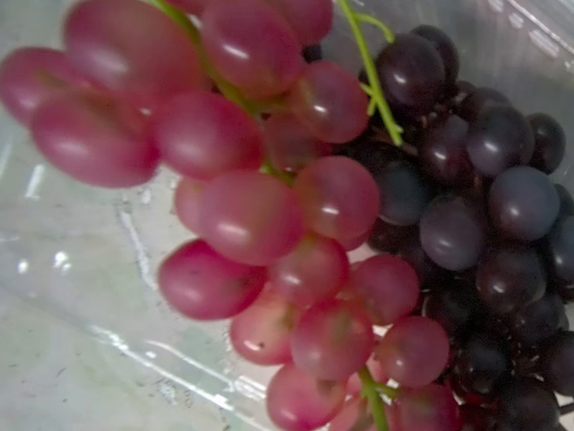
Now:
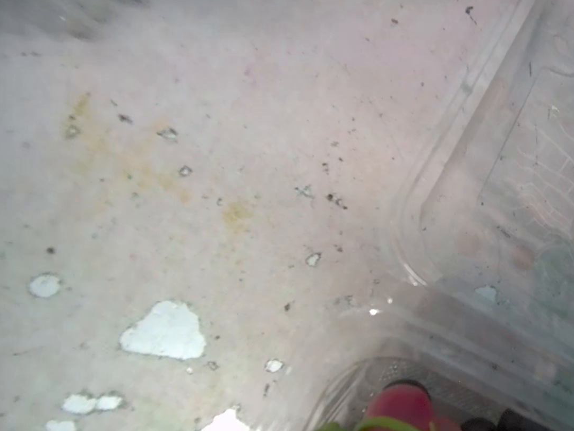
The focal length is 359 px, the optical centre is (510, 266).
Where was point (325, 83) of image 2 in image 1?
out of view
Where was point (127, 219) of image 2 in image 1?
out of view
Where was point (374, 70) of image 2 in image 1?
out of view
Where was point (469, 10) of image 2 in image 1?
out of view
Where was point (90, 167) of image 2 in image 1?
out of view
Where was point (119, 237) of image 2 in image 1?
out of view
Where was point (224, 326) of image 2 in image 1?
out of view
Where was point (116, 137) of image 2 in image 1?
out of view
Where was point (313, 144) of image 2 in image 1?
out of view
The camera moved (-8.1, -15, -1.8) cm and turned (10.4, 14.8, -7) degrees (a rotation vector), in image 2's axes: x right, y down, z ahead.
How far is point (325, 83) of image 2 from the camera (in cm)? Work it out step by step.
Match in image 1: out of view, so can't triangulate
Depth ≈ 12.2 cm
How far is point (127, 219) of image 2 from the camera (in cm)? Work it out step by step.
Match in image 1: out of view, so can't triangulate
Depth ≈ 10.8 cm
